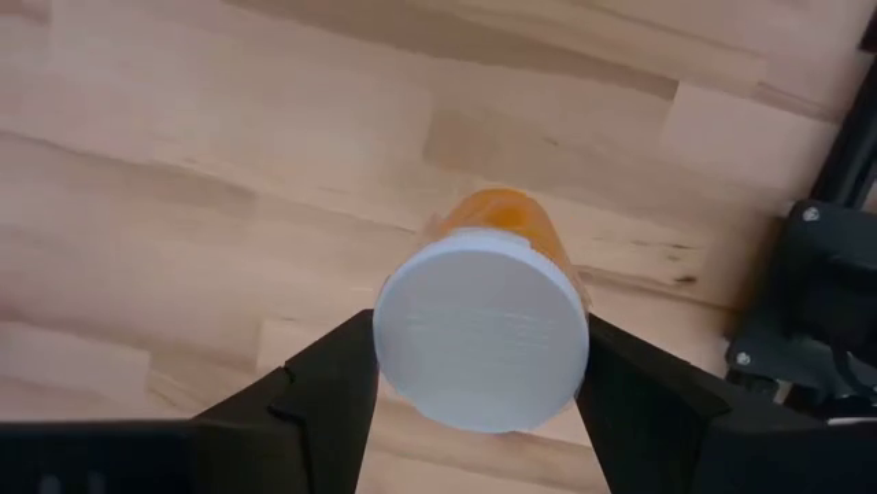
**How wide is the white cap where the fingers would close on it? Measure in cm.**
about 4.2 cm

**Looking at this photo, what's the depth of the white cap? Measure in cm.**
about 8.4 cm

